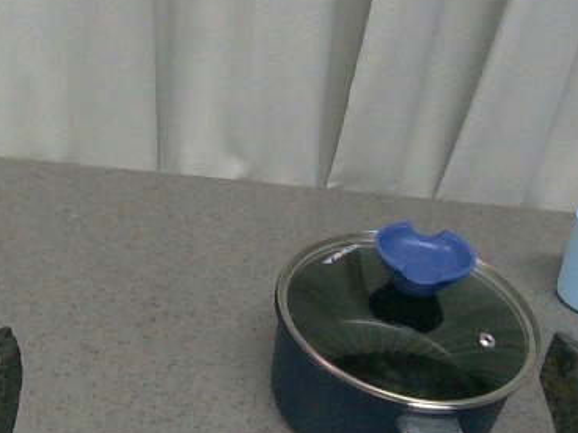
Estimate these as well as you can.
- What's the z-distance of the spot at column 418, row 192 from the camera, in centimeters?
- 74.9cm
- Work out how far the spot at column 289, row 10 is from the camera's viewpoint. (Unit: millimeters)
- 624mm
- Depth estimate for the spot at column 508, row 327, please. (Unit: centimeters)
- 42.6cm
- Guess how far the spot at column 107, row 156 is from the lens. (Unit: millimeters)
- 713mm
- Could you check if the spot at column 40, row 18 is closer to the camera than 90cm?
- yes
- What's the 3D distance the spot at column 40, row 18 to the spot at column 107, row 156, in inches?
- 6.6in
